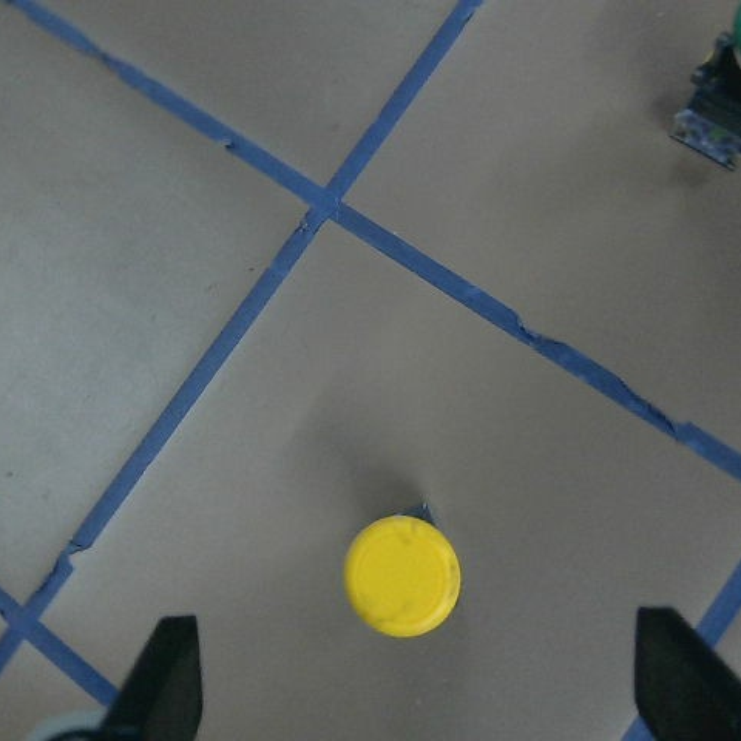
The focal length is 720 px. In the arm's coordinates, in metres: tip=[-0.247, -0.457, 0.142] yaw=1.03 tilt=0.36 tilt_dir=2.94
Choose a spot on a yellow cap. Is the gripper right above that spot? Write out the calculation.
Yellow cap: pixel (403, 564)
Spot straight below the gripper: (428, 599)
Offset right in the image ≈ -0.008 m
Offset up in the image ≈ 0.011 m
Image right, in the arm's axes = (cos(yaw), sin(yaw)) = (cos(1.03), sin(1.03)) = (0.515, 0.857)
Image up, in the arm's axes = (-sin(yaw), cos(yaw)) = (-0.857, 0.515)
Move = offset right * image right + offset up * image up = -0.008 * (0.515, 0.857) + 0.011 * (-0.857, 0.515) = (-0.014, -0.001) m
New position = tip + move = (-0.247, -0.457) + (-0.014, -0.001) = (-0.261, -0.458) m
Distance to move = sqrt((-0.014)^2 + (-0.001)^2) = 0.014 m
Lined up (within 0.02 m)? 0.014 < 0.02, so yes
